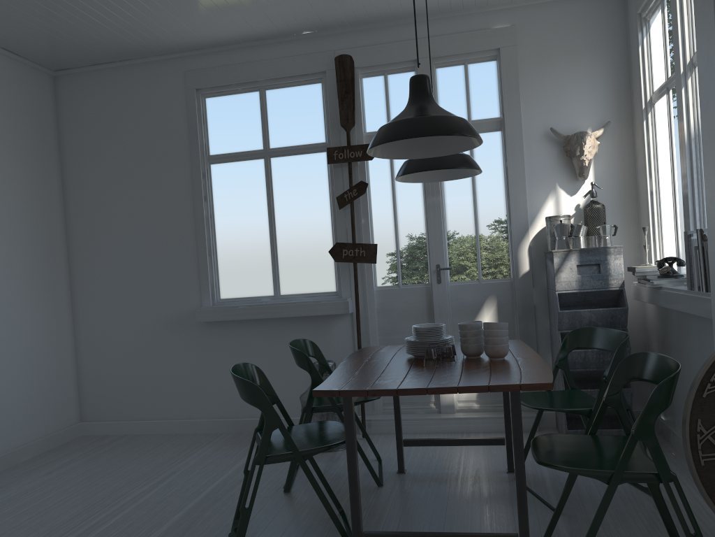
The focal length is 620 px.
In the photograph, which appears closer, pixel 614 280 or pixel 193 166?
pixel 614 280

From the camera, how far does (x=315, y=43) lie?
5696mm

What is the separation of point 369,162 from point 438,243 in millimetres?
993

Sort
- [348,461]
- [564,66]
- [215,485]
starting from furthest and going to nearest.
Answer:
1. [564,66]
2. [215,485]
3. [348,461]

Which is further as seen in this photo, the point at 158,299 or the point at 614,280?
the point at 158,299

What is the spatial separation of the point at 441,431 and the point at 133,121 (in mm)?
4163

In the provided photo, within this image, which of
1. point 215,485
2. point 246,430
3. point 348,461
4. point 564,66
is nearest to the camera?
point 348,461

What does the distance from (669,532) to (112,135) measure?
18.6ft

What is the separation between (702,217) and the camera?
3891 millimetres

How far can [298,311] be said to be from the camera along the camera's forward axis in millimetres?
5635

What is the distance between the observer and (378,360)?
3.75m

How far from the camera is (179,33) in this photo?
5.48 meters

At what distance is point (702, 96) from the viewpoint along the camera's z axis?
3.15m

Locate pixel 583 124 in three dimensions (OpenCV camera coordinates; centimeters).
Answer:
(192, -132, 527)

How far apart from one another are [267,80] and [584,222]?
315cm

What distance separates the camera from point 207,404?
6.02 metres

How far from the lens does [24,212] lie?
5.71 meters

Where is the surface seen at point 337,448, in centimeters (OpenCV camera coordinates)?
(-16, 139, 510)

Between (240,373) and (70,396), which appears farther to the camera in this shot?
(70,396)

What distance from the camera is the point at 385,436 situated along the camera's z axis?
5.44 metres

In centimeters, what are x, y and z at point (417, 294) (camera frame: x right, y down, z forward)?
(54, 13, 563)

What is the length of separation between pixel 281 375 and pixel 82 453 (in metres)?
1.90

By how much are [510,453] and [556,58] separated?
3312 millimetres
